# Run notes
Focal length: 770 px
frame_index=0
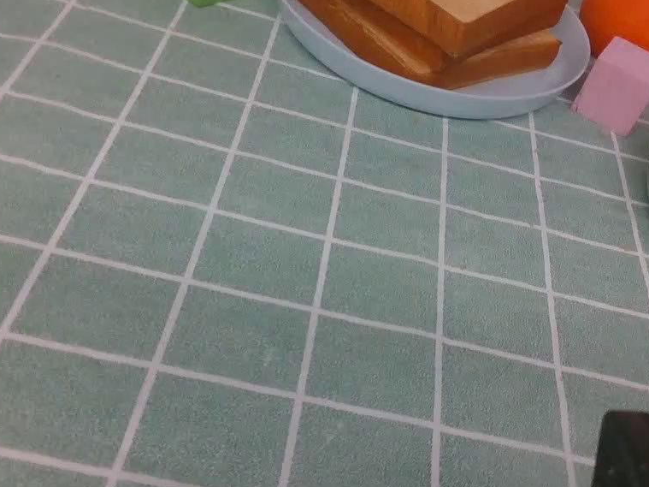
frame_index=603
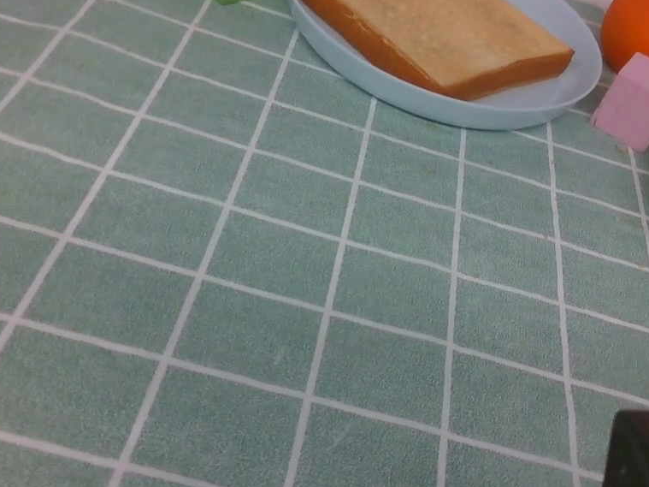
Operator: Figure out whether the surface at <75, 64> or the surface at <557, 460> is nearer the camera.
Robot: surface at <557, 460>
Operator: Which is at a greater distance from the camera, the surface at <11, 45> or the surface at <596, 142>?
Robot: surface at <596, 142>
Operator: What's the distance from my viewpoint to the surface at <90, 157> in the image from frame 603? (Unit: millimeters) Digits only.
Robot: 335
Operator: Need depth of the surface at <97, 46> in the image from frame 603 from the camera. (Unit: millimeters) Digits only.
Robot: 394
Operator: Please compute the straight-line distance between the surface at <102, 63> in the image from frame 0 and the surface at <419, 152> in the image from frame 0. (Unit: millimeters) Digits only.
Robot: 164
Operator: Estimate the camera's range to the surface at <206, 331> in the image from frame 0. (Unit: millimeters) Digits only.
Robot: 283
